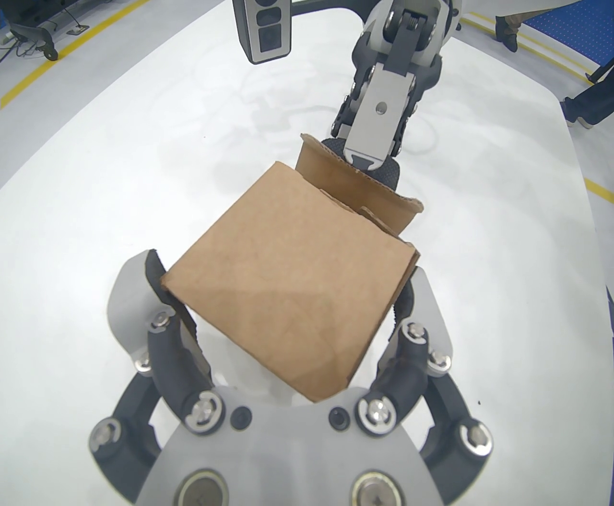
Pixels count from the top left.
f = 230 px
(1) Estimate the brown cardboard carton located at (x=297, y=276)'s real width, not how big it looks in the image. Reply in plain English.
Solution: 8.1 centimeters wide.
